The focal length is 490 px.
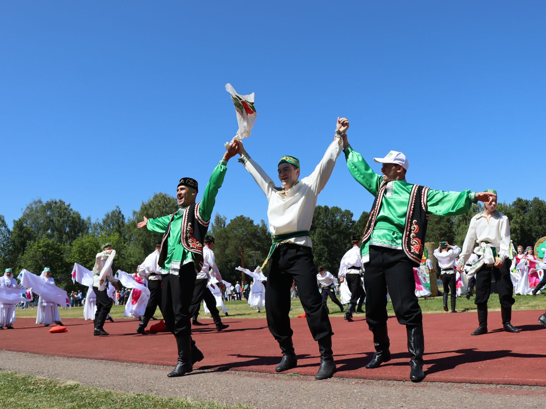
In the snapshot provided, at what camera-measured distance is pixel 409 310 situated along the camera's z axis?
174 inches

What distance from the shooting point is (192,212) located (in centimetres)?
554

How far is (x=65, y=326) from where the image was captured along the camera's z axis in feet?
47.7

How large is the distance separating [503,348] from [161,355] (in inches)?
170

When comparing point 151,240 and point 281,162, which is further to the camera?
point 151,240

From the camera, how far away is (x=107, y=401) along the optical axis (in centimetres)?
398

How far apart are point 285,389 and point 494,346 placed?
3053 millimetres

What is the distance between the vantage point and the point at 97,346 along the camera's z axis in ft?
28.1

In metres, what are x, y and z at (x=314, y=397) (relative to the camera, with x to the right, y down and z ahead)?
(0.32, 1.47, 3.73)

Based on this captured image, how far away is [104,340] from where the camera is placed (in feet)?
32.4

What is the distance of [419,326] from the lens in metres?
4.45

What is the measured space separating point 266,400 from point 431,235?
256 feet

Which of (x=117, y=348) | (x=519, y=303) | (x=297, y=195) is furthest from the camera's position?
(x=519, y=303)

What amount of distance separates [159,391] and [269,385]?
0.98 m

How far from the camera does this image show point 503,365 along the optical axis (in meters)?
4.44

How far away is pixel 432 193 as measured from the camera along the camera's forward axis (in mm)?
4654

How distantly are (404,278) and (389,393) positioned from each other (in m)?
1.14

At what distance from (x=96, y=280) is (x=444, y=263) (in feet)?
34.2

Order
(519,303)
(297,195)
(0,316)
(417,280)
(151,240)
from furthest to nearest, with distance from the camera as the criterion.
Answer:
(151,240) > (417,280) > (0,316) > (519,303) > (297,195)

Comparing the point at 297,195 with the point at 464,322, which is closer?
the point at 297,195

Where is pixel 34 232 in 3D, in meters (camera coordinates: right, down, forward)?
(-36.75, 4.26, 76.27)

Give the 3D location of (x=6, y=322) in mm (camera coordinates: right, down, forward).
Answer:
(-9050, 4006, 16910)

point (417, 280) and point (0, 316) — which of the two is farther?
point (417, 280)
